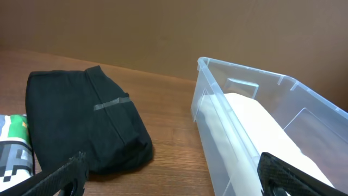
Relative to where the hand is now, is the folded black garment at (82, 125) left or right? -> Going by the photo, left.
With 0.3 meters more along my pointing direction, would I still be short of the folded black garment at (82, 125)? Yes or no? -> No
